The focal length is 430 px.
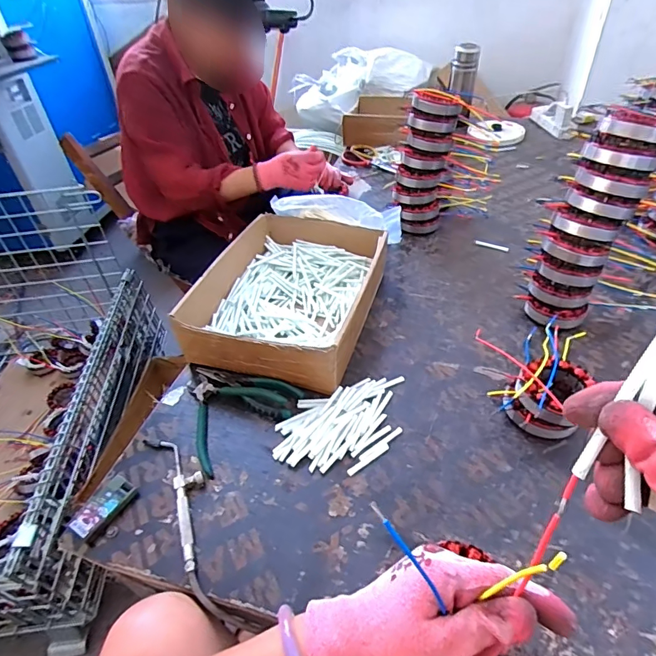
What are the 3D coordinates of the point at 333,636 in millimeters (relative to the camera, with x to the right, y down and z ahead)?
(3, 197, 275)

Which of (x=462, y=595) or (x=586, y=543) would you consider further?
(x=586, y=543)

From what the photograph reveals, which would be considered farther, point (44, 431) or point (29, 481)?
point (44, 431)

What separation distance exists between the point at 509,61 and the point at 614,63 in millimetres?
592

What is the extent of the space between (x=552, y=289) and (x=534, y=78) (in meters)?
1.523

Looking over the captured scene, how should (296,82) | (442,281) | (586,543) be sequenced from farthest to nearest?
(296,82) > (442,281) > (586,543)

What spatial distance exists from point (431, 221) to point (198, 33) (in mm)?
619

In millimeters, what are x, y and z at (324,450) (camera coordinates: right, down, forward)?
(-5, 145, 507)

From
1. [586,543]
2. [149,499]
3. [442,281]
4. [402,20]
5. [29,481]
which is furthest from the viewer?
[402,20]

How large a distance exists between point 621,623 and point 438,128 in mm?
733

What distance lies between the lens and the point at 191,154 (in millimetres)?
969

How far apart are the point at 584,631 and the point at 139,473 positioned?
1.557 feet

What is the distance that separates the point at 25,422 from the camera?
1.159 m

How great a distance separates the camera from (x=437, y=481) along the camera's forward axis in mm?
485

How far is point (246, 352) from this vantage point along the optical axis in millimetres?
569

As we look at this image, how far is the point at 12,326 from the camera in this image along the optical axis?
1.348 m

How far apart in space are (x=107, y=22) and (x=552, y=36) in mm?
1908

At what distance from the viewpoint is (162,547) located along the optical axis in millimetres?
442

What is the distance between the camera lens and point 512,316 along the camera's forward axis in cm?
68.7

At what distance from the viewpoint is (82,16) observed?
1725 mm

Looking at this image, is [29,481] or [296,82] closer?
[29,481]

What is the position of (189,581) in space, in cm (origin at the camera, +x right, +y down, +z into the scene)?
(-13.4, 24.6, 41.5)

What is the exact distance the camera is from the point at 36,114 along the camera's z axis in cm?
163.3
